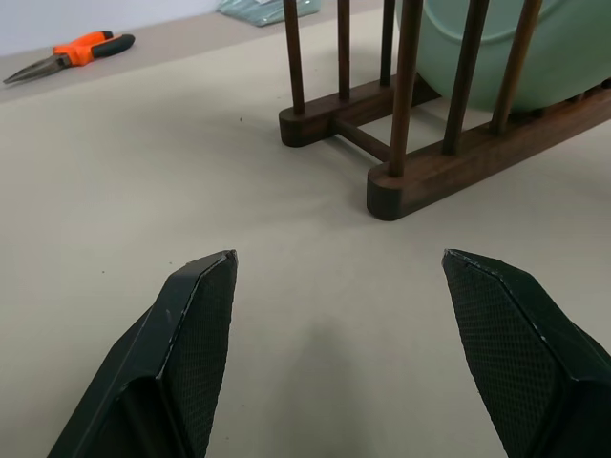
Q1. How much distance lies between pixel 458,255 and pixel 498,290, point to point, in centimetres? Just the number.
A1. 2.1

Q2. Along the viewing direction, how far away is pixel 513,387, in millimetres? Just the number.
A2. 71

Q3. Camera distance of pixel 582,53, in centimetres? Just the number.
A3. 18.1

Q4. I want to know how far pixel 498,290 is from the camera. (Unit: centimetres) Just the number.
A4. 7.5

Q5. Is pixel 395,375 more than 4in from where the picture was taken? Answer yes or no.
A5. Yes.

